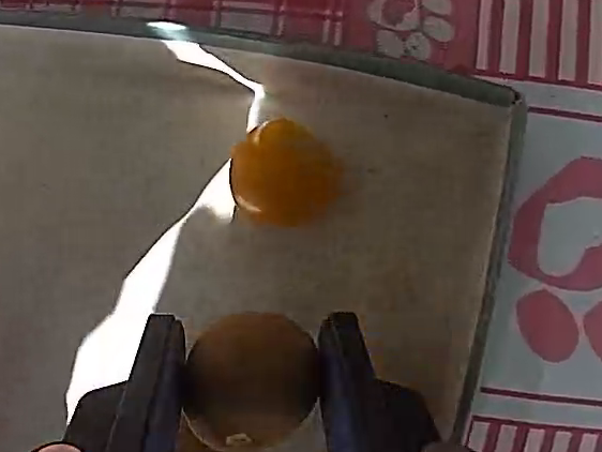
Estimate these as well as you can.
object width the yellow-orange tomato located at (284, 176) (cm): 2
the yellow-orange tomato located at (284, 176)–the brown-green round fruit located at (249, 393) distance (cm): 4
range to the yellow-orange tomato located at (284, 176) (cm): 13
